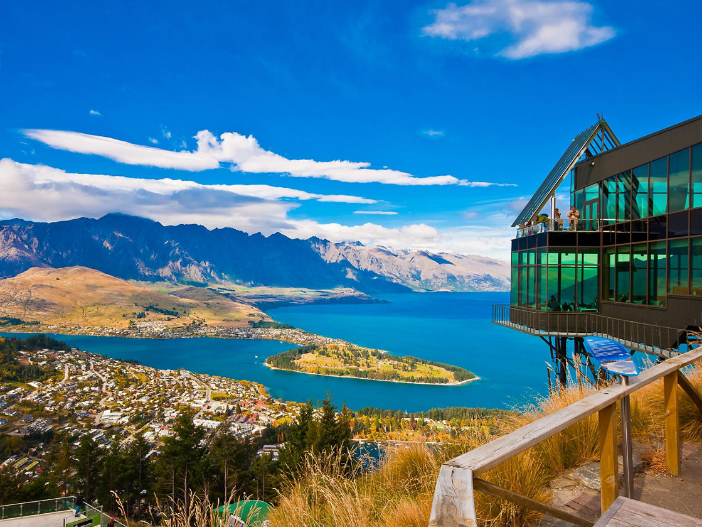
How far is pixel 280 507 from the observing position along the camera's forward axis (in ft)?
12.2

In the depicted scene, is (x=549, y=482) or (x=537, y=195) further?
(x=537, y=195)

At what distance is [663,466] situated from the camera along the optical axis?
11.0 ft

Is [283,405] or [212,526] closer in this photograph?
[212,526]

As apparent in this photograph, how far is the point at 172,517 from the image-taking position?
130 inches

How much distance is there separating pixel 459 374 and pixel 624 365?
3158 inches

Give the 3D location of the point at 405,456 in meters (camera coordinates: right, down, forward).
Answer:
(0.57, 2.03, 4.34)

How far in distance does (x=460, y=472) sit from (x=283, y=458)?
71.0ft

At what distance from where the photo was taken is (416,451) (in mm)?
4368

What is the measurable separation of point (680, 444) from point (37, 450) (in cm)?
5814

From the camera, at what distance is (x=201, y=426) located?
84.6 feet

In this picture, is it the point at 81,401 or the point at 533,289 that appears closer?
the point at 533,289

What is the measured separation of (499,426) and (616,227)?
40.6ft

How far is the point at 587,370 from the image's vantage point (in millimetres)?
8023

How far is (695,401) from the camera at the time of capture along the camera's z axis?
381 cm

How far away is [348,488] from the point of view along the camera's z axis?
11.4 feet

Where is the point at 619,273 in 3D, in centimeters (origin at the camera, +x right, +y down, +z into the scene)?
(920, 35, 1415)

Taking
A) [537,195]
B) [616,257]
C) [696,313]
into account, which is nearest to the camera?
[696,313]

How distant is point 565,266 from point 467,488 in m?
14.8

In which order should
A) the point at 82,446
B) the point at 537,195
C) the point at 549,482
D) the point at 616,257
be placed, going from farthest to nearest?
the point at 82,446 → the point at 537,195 → the point at 616,257 → the point at 549,482

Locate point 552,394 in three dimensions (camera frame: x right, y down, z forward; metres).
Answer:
(2.84, 1.85, 5.81)

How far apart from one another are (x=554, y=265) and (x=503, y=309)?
295 cm

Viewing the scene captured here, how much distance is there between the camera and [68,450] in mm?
30631
